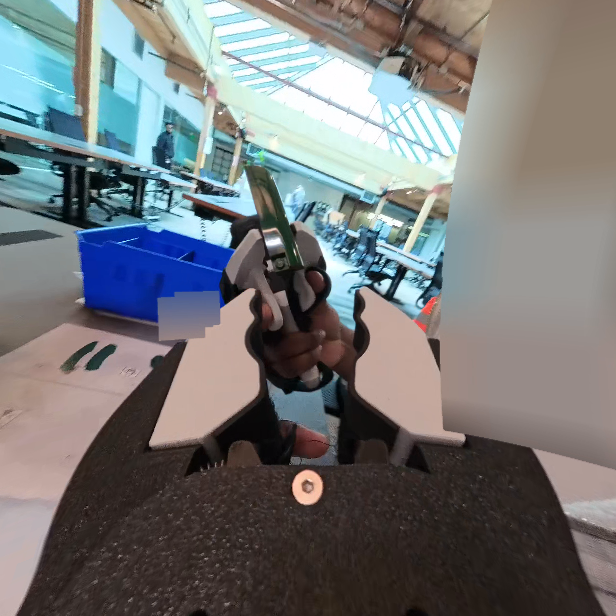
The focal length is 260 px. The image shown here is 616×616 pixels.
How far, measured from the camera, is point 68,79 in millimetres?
3811

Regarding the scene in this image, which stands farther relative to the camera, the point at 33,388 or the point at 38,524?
the point at 33,388

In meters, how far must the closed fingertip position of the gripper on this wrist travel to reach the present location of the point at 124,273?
0.310

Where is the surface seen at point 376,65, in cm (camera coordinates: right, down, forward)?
(91.6, -322.0, 343.8)

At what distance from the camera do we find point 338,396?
0.433 metres

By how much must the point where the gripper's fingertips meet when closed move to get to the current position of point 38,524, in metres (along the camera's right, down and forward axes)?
(-0.161, 0.139, 0.011)

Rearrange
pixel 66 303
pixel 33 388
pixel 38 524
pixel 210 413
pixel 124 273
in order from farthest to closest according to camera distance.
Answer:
pixel 66 303 → pixel 124 273 → pixel 33 388 → pixel 38 524 → pixel 210 413

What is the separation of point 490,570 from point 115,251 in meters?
0.405

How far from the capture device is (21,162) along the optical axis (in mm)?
3950

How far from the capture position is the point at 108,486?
0.054 metres

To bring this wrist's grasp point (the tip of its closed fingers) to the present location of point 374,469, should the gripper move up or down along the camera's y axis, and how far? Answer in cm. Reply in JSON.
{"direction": "down", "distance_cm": 4.1}

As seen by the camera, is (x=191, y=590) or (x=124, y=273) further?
(x=124, y=273)

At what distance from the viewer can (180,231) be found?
3.777 meters

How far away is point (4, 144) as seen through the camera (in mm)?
1596

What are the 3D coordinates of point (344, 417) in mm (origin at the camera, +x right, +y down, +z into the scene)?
(52, 159, 374)

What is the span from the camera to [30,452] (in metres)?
0.188

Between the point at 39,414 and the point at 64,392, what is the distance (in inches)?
1.03

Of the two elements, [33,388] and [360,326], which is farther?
[33,388]

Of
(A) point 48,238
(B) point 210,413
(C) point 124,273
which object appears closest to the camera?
(B) point 210,413

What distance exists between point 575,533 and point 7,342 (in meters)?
0.536

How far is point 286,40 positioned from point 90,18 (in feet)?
9.903

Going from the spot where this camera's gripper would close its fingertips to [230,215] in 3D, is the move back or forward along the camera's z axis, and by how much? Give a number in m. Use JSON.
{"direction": "forward", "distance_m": 1.541}

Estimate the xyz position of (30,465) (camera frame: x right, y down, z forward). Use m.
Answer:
(-0.194, 0.110, 0.181)

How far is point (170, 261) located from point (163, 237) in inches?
8.48

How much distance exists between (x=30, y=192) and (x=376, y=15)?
464.4 centimetres

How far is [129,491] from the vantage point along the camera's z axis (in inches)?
2.09

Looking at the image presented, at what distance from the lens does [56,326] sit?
0.313 meters
